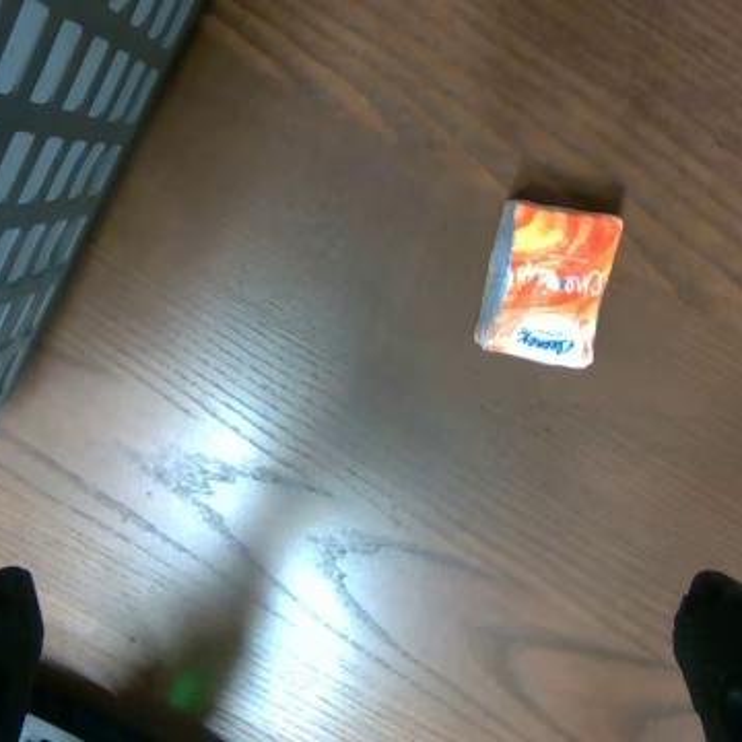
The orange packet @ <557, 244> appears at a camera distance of 0.31 meters.
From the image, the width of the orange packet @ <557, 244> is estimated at 0.05 meters.
